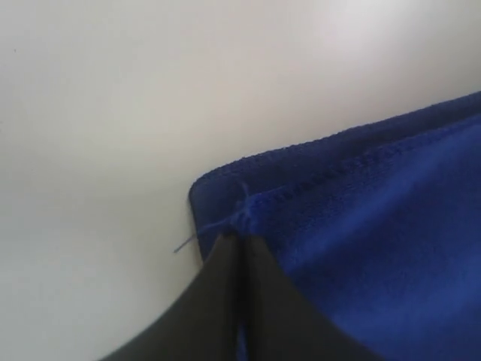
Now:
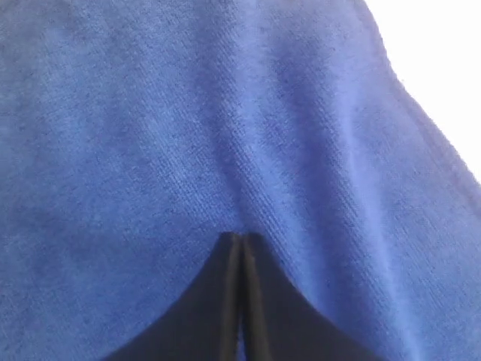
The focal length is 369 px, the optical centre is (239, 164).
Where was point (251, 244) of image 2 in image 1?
on the gripper
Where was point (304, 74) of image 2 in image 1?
out of view
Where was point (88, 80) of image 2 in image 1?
out of view
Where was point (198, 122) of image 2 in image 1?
out of view
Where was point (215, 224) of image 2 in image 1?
out of view
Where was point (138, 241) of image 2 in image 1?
out of view
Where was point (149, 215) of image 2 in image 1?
out of view
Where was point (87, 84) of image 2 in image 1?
out of view
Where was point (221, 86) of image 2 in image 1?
out of view
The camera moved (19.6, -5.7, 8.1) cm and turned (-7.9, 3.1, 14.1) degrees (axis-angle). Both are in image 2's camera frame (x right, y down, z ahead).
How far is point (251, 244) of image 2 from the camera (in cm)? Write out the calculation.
Same point in image 1: it moves with the camera, so can't triangulate
Estimated depth ≈ 10.7 cm
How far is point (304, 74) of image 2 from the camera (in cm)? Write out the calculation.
Same point in image 1: out of view, so can't triangulate
Estimated depth ≈ 11.9 cm
